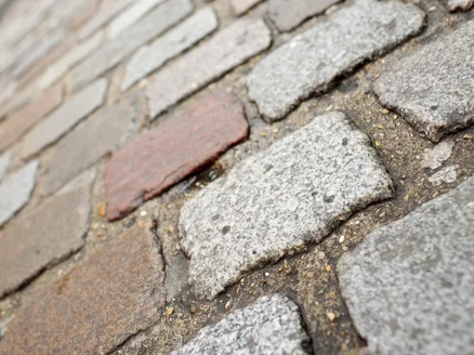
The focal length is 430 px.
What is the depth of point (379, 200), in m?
0.390
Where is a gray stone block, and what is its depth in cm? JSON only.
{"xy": [280, 200], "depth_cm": 42.4}
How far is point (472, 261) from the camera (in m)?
0.335
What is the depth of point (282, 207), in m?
0.419
